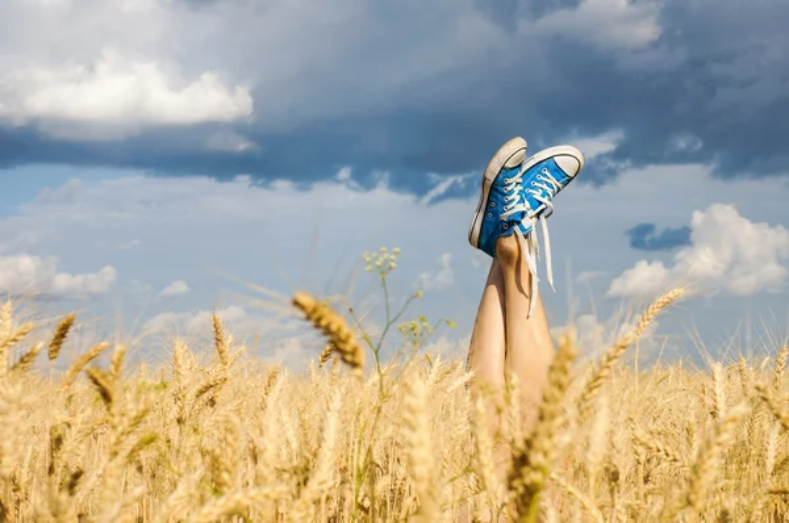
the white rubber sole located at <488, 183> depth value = 2.39 m
